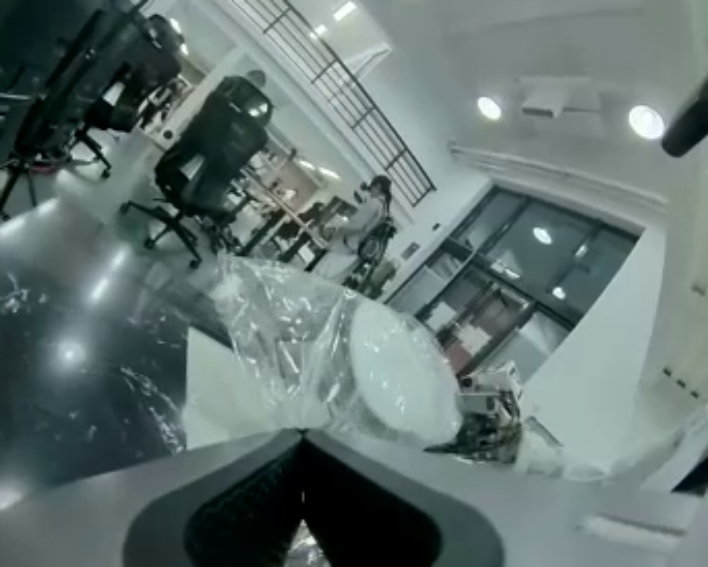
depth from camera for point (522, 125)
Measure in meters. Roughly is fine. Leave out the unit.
5.31
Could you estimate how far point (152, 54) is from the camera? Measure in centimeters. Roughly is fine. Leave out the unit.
140
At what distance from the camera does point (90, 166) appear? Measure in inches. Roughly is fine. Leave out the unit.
66
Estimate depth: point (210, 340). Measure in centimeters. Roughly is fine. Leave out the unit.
45
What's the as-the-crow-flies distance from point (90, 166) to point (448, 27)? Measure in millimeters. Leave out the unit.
5906
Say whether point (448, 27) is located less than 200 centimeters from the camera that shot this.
no
